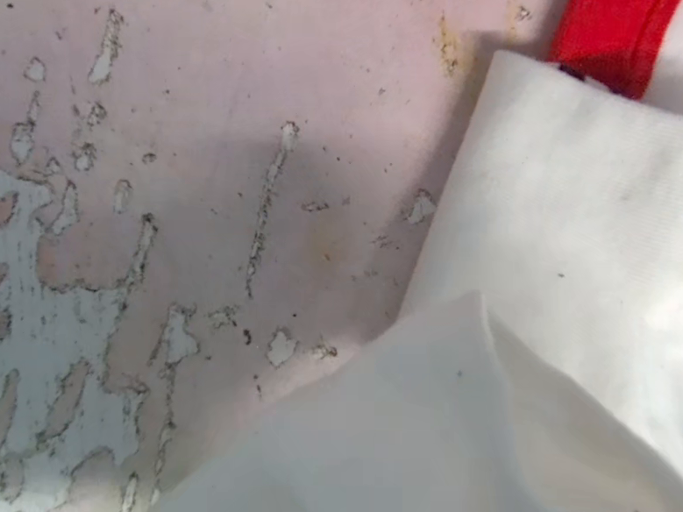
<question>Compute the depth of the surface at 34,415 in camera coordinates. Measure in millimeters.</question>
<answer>142 millimeters</answer>
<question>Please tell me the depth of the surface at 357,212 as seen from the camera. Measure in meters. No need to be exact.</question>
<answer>0.15 meters</answer>
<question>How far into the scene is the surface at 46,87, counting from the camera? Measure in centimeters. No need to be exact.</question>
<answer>14 centimeters</answer>
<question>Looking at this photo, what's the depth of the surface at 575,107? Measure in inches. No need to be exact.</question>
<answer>5 inches</answer>
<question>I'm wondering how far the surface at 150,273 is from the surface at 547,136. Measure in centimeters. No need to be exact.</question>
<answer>10 centimeters</answer>
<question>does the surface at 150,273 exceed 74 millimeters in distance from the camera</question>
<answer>yep</answer>
